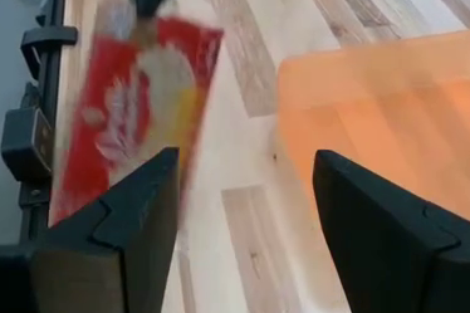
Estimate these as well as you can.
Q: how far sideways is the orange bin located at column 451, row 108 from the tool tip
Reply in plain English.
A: Relative to the jaws, the side-to-side position of the orange bin located at column 451, row 108 is 24.1 centimeters to the right.
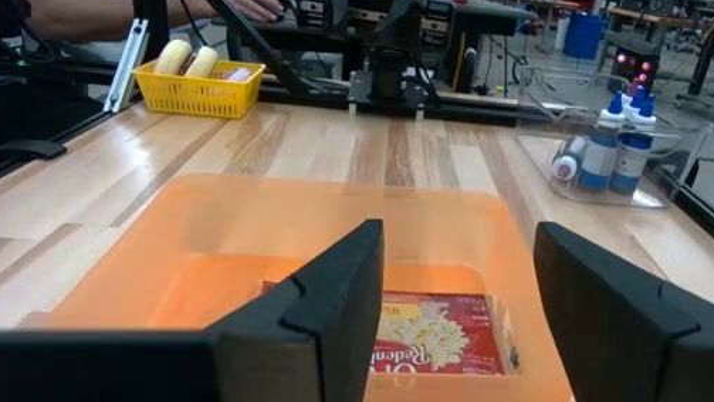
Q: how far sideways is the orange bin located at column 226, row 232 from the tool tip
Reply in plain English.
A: Relative to the jaws, the side-to-side position of the orange bin located at column 226, row 232 is 16.5 centimeters to the left.
